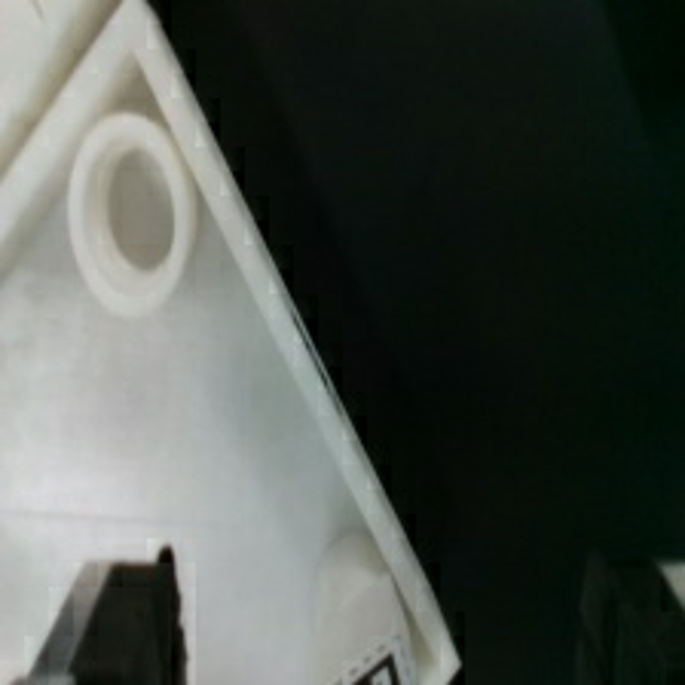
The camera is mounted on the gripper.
Operator: What is the depth value of the point at (331, 490) (inches)?
Robot: approx. 7.6 inches
Operator: I want to know how far the point at (374, 169) is from the camera. Measure in inches.
Robot: approx. 7.1 inches
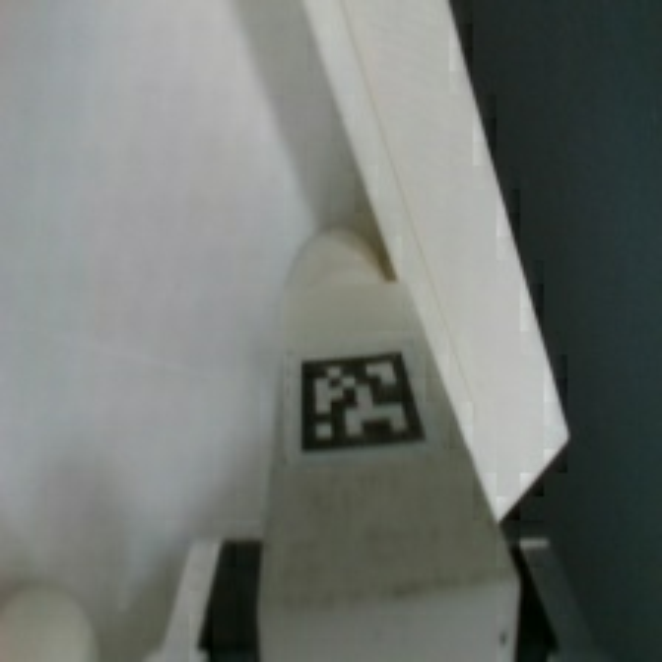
Operator: What is the depth value of the point at (152, 66) (inches)?
Robot: approx. 4.9 inches
Operator: I want to know how far the point at (199, 276) is from the camera. Measure in inches.
Robot: approx. 5.4 inches
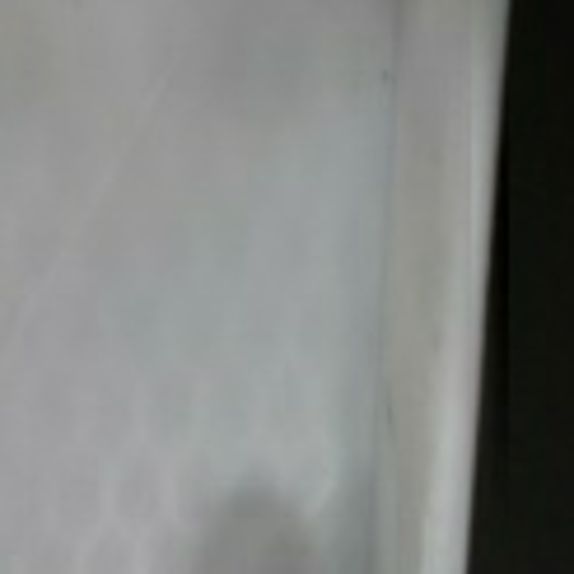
Operator: What is the depth value of the point at (165, 319) (inches)?
Robot: approx. 5.1 inches
Operator: I want to know how far the point at (25, 198) is from the camera. Measure in inches.
Robot: approx. 4.8 inches
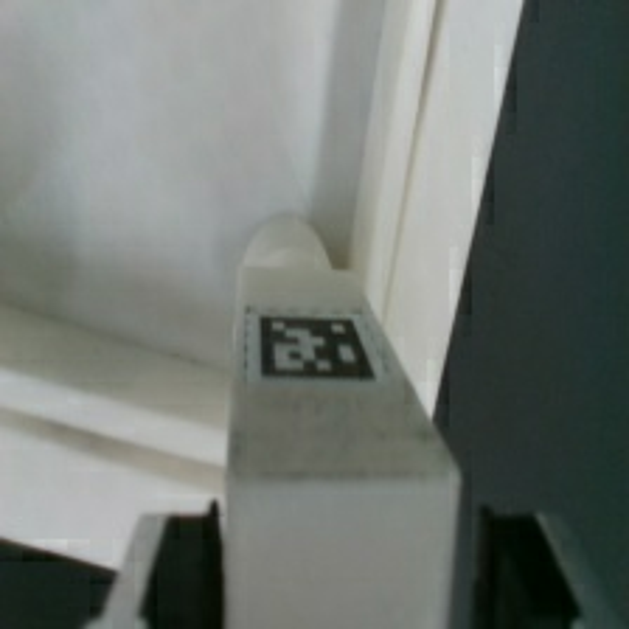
Operator: What is the depth value of the point at (71, 588) (inches)?
Robot: approx. 6.6 inches
Operator: I want to know how far the point at (588, 450) is from the camera. Measure in inches.
Robot: approx. 7.3 inches
